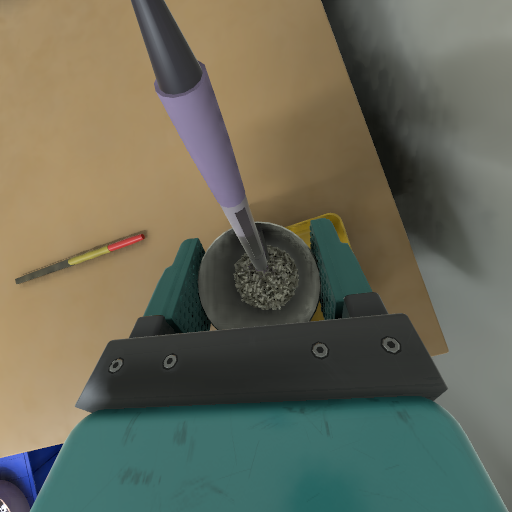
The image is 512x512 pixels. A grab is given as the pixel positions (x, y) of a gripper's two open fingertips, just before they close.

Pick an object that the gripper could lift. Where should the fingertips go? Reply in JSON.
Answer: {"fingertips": [[75, 247], [82, 272]]}

